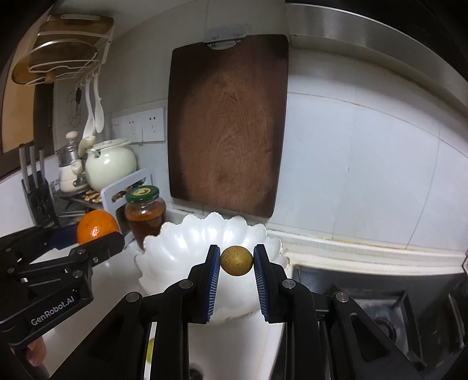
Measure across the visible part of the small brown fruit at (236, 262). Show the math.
Actual size: about 2.0 cm
Edges: (236, 245), (236, 276)
Size in the image = 276 - 245 = 31 px
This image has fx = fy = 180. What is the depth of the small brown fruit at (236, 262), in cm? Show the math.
Depth = focal length * actual size / size in the image = 180 * 2.0 / 31 = 11.6 cm
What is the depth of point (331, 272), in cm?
34.4
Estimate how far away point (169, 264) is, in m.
0.348
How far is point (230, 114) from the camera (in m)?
0.328
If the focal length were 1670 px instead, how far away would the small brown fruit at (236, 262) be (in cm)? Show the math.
Depth = focal length * actual size / size in the image = 1670 * 2.0 / 31 = 107.7 cm
